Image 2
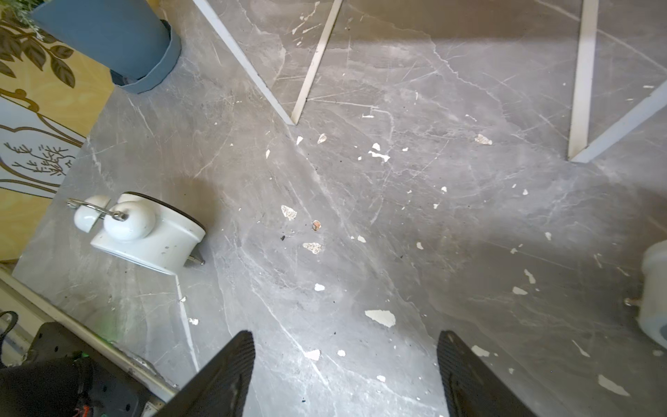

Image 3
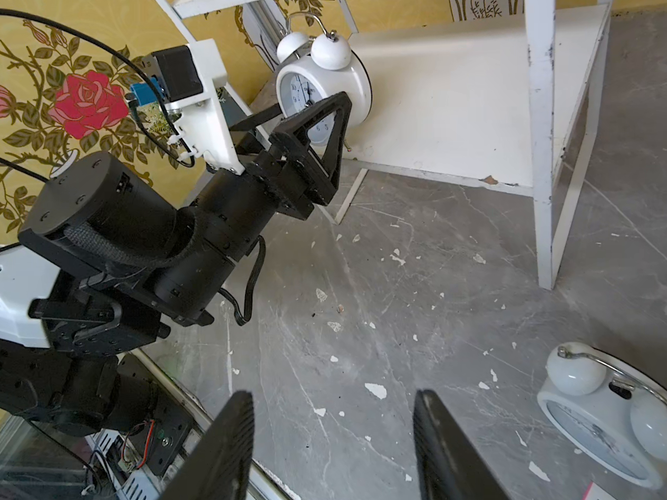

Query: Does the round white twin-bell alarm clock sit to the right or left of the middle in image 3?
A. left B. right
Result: B
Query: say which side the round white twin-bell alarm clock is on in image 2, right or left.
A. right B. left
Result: B
